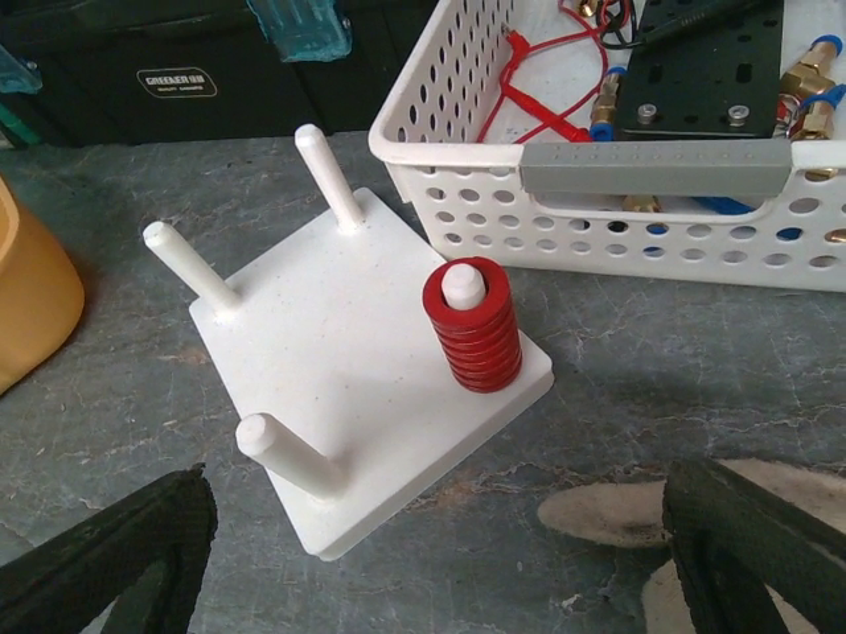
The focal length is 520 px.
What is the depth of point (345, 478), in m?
0.200
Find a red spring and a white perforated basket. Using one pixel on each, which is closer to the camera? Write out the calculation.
Red spring: at (480, 337), depth ~ 16.9 cm
White perforated basket: at (463, 184), depth ~ 20.4 cm
Compare the depths: 16.9 < 20.4
Answer: red spring
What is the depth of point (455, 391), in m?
0.209
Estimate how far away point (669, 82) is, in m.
0.254
